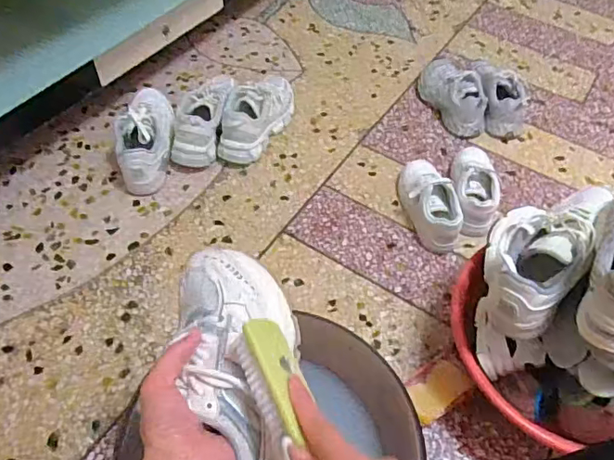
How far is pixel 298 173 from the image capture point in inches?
46.26

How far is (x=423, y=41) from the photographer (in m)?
1.528

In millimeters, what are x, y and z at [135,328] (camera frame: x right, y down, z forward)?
(-307, 177, 939)

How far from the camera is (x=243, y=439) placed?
395 mm

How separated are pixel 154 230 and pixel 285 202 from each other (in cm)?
27.9

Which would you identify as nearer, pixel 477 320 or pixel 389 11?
pixel 477 320

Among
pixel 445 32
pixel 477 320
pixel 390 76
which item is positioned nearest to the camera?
pixel 477 320

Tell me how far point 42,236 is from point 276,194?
0.497m

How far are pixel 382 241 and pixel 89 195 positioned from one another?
0.649 meters

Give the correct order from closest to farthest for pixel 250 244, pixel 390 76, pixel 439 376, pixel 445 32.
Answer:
pixel 439 376 < pixel 250 244 < pixel 390 76 < pixel 445 32

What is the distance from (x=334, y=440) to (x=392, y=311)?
63.2 cm

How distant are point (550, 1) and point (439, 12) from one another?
15.51 inches

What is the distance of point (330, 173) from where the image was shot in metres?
1.173

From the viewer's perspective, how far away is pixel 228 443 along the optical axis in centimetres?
38.7

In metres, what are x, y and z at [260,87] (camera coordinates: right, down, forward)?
(-0.108, -0.329, 1.208)

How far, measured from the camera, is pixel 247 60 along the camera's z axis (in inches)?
57.67

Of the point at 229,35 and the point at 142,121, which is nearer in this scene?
the point at 142,121

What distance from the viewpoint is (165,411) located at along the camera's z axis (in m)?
0.378

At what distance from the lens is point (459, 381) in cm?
85.4

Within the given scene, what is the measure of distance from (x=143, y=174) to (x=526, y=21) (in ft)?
4.133

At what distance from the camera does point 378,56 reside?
4.846 feet

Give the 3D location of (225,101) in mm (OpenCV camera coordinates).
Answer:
(-181, -286, 1162)
